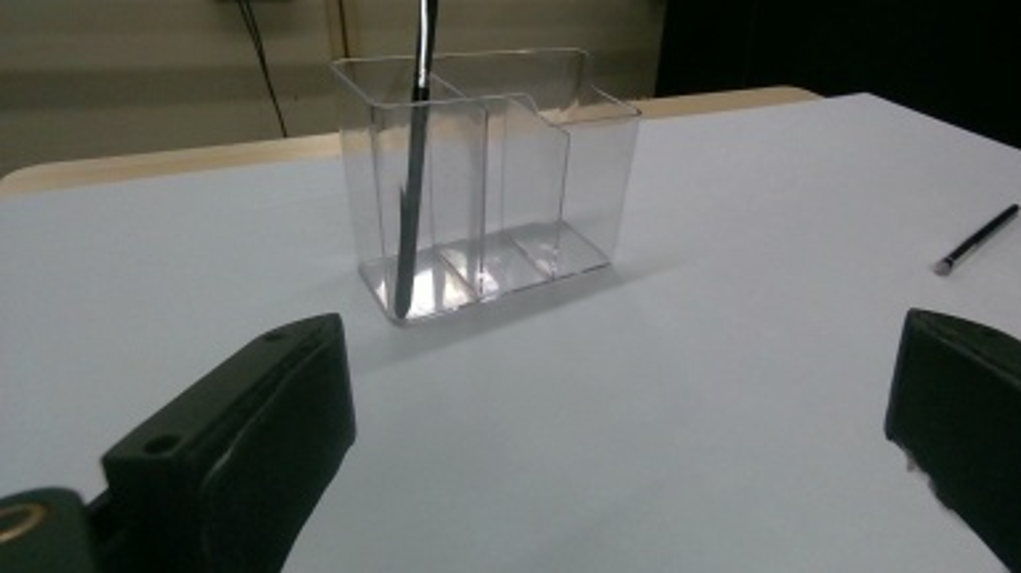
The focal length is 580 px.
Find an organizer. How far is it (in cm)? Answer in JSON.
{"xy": [529, 131], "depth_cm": 23.8}
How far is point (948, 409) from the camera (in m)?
0.073
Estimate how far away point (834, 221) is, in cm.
39.1
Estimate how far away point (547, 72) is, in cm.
29.0
